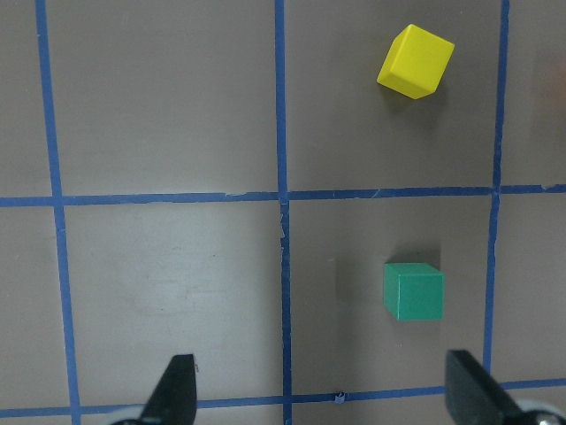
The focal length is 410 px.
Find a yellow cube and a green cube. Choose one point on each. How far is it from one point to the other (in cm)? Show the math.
Yellow cube: at (416, 59), depth ≈ 39.3 cm
Green cube: at (413, 291), depth ≈ 42.2 cm
Difference across the image ≈ 22.8 cm
Depth difference = 42.2 − 39.3 = 2.9 cm
Distance = √(difference across the image² + depth difference²) = √(22.8² + 2.9²) = 23.0 cm
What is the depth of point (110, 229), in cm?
44.1
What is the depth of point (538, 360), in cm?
49.7
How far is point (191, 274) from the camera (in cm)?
45.3
